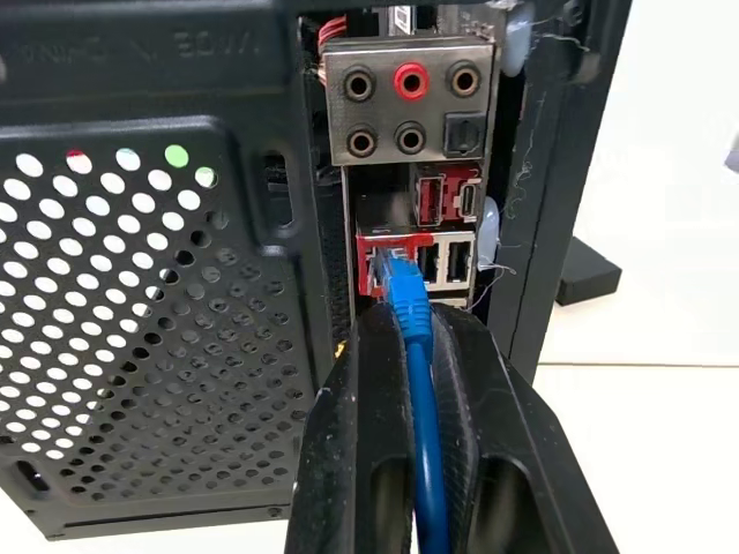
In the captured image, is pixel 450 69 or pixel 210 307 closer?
pixel 450 69

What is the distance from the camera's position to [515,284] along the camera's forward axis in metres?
0.132

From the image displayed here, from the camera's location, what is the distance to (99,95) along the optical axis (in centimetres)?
9.4

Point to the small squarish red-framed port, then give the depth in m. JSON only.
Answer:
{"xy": [372, 261], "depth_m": 0.125}

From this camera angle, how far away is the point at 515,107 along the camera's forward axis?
104mm

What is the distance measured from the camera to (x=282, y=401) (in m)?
0.150

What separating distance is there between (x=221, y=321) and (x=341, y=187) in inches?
2.03

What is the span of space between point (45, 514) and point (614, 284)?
32.9 centimetres

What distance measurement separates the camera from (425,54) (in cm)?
9.6

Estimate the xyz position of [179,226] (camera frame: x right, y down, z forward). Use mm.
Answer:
(-45, -13, 112)

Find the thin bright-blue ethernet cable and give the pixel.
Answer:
(418, 392)

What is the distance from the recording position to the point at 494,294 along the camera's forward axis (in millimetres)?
134

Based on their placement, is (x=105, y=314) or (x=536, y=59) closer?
(x=536, y=59)

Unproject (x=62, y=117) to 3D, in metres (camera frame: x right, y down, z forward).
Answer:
(-0.064, -0.034, 0.096)

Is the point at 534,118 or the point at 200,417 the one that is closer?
the point at 534,118

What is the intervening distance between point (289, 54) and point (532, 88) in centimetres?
5.4

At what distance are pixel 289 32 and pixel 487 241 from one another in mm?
71

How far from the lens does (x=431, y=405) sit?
3.03 inches

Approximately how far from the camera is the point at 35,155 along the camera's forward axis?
0.099 meters
